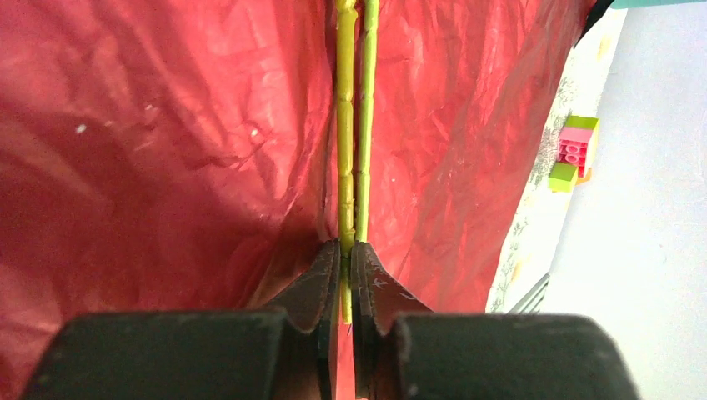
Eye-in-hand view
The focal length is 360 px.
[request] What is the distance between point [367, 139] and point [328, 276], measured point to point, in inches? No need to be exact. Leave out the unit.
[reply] 2
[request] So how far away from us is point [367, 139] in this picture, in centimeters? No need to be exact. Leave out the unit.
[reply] 14
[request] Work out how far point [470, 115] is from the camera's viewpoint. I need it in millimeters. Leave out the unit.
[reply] 211
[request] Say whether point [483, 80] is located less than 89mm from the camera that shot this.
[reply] no
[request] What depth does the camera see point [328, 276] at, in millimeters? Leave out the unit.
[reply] 100
